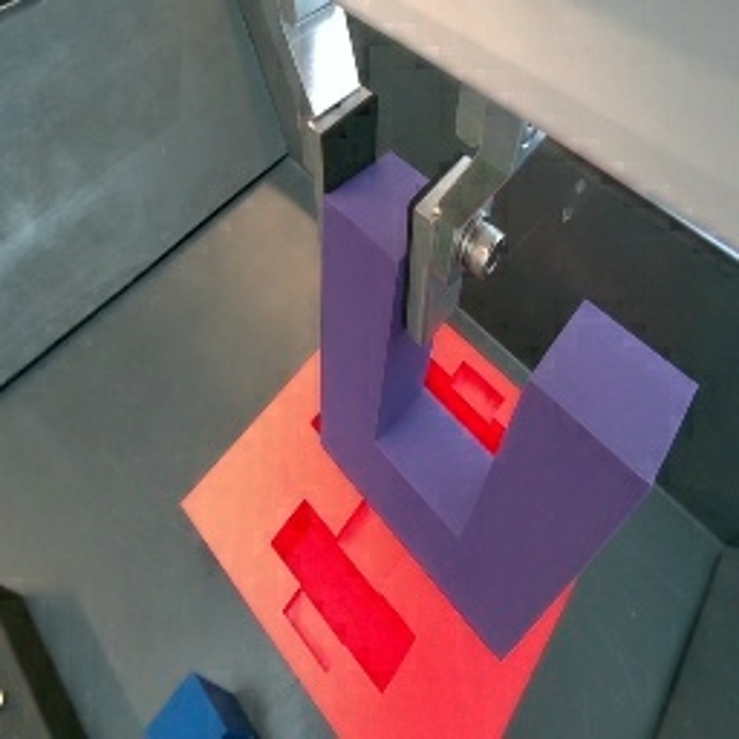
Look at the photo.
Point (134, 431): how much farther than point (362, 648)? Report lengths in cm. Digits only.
8.2
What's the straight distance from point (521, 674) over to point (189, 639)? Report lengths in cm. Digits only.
23.5
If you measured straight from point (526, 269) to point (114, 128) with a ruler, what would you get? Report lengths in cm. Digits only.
42.4
